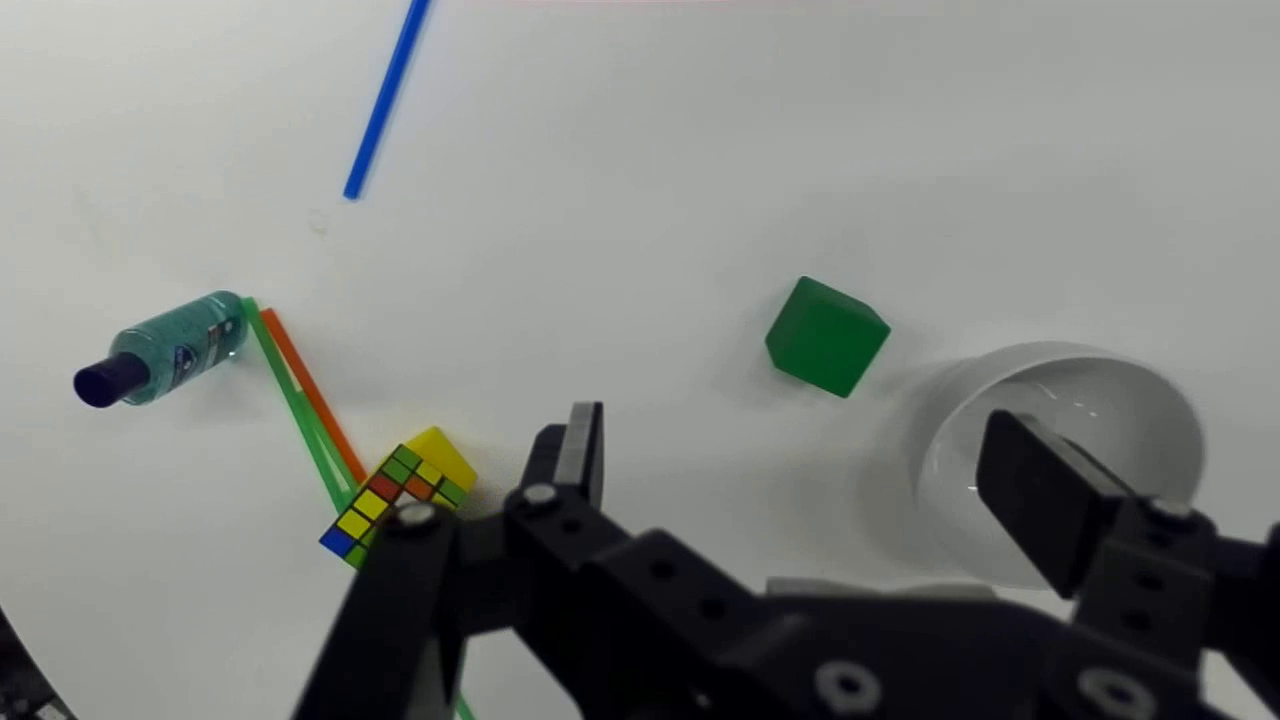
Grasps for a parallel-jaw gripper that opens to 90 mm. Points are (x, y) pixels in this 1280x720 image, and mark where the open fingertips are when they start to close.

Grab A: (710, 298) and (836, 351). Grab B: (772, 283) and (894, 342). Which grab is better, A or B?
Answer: B

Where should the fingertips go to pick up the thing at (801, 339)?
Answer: [[756, 310], [883, 361]]

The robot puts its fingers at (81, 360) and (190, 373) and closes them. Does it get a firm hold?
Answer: Yes

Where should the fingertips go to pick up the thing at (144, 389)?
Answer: [[138, 315], [154, 424]]

